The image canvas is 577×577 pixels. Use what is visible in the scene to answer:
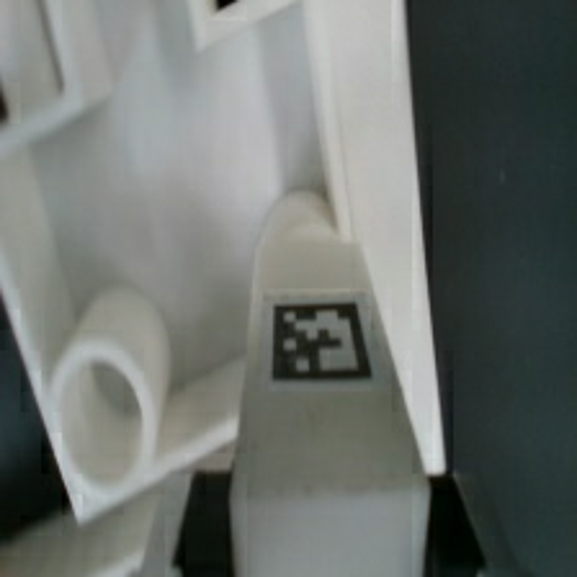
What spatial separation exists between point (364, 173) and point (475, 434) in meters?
0.10

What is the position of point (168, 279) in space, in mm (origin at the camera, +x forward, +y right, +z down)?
(151, -46, -1)

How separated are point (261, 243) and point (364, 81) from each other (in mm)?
53

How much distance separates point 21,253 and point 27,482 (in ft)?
0.21

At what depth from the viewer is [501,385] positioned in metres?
0.17

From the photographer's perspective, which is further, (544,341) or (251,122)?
(544,341)

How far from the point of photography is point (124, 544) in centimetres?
14.5

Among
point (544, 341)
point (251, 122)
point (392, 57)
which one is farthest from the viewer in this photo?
point (544, 341)

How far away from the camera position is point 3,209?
12.4 cm

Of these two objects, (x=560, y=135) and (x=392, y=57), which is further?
(x=560, y=135)

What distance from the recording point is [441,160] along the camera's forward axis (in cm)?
15.2

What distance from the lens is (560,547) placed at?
0.638 feet

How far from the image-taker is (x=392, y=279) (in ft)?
0.42

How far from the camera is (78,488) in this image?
136 mm

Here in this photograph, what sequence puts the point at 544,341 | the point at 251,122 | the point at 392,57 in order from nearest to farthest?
the point at 392,57 < the point at 251,122 < the point at 544,341

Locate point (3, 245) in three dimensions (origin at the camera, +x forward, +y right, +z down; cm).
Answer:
(12.1, -8.6, -0.6)

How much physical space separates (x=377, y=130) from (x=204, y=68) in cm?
6.0

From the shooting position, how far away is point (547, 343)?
6.75 inches

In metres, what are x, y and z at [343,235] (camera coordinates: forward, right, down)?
(0.125, 0.016, -0.008)

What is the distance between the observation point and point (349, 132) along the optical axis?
0.12 m

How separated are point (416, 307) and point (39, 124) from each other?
116 millimetres

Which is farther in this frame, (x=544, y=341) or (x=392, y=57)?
(x=544, y=341)
